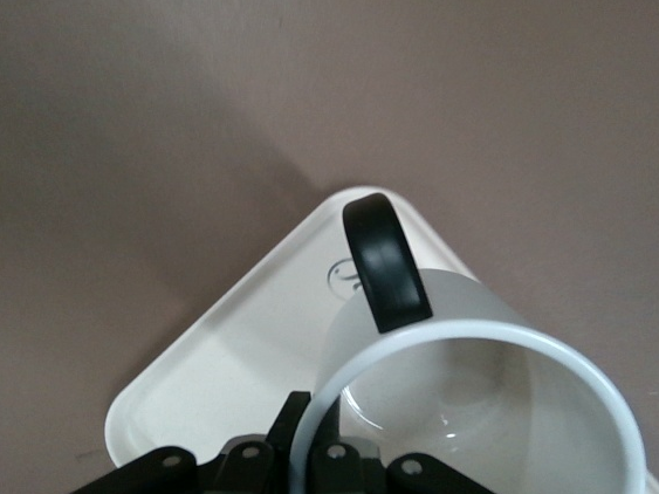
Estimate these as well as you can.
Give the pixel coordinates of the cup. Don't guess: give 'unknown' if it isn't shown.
(475, 422)
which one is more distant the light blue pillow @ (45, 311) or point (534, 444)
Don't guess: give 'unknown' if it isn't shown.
unknown
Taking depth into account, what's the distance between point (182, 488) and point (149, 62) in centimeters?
~22.4 cm
